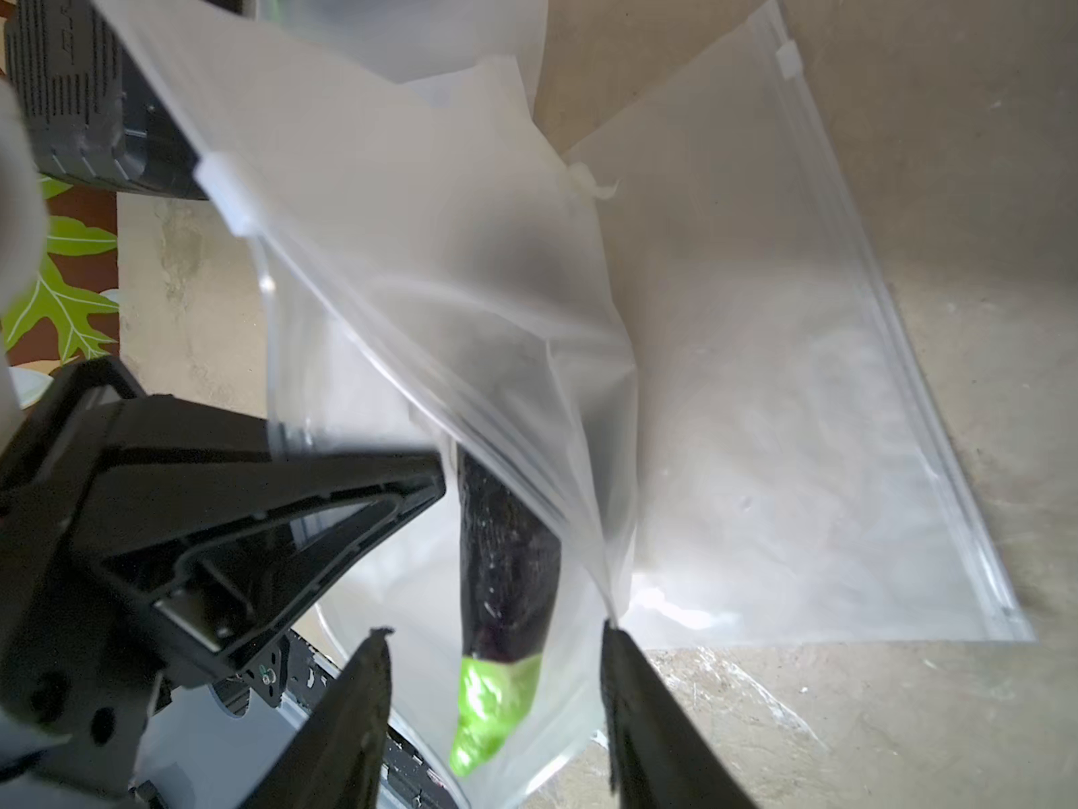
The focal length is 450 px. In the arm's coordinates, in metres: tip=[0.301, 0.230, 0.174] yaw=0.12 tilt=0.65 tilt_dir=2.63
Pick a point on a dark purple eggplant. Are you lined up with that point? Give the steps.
Dark purple eggplant: at (506, 554)
Going straight down, the gripper lands at: (660, 480)
Offset right in the picture ≈ -0.012 m
Offset up in the picture ≈ 0.010 m, after correcting for the viewing angle (in raw pixels, the point is below the landing spot)
Picture right, in the arm's axes = (cos(yaw), sin(yaw)) = (cos(0.12), sin(0.12)) = (0.993, 0.120)
Picture up, in the arm's axes = (-sin(yaw), cos(yaw)) = (-0.120, 0.993)
Move = offset right × picture right + offset up × picture up = -0.012 × (0.993, 0.120) + 0.010 × (-0.120, 0.993) = (-0.013, 0.008) m
Target = tip + move = (0.301, 0.230) + (-0.013, 0.008) = (0.288, 0.238) m
Length of the move = √((-0.013)² + 0.008²) = 0.015 m
Lined up (within 0.02 m)? 0.015 < 0.02, so yes
